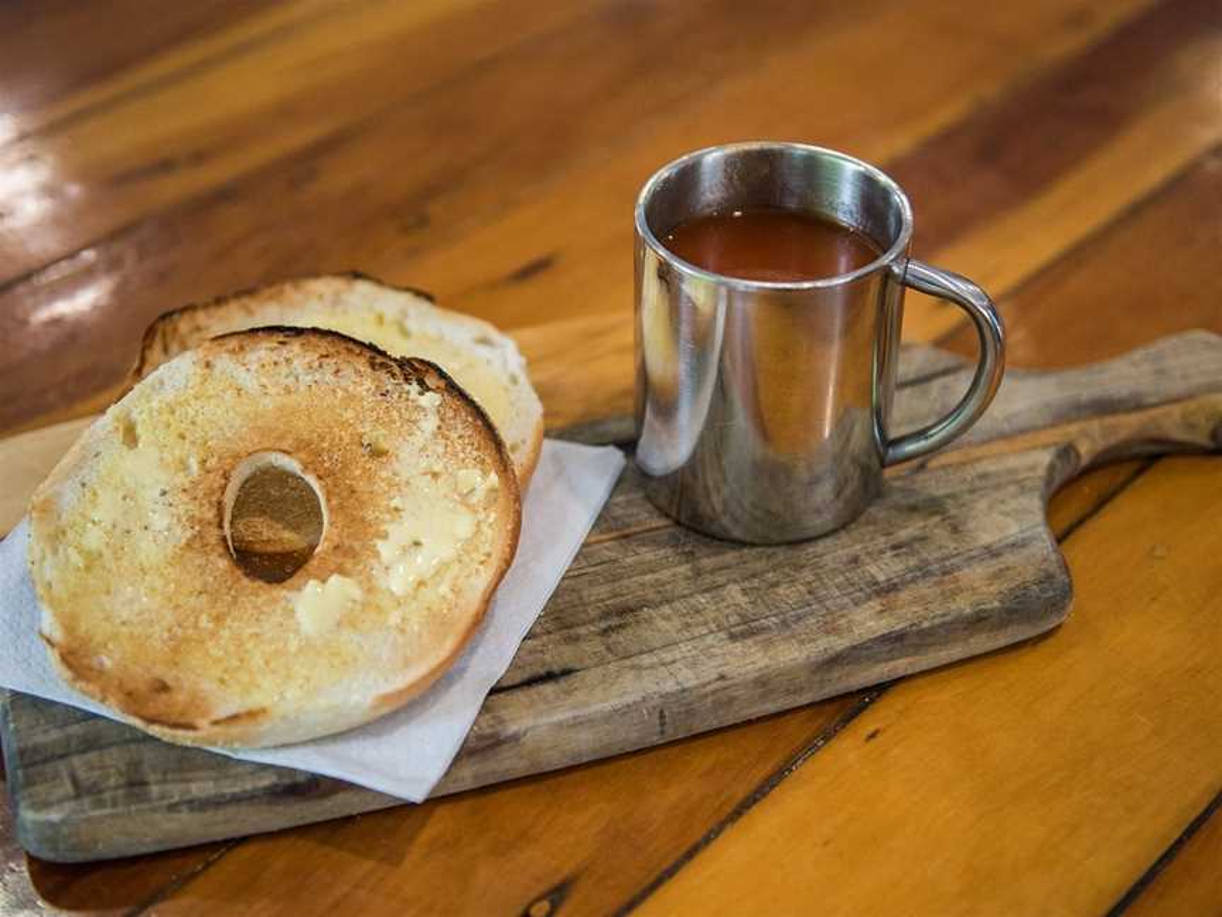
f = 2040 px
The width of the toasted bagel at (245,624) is 0.121 meters.
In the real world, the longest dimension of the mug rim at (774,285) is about 0.069 meters.
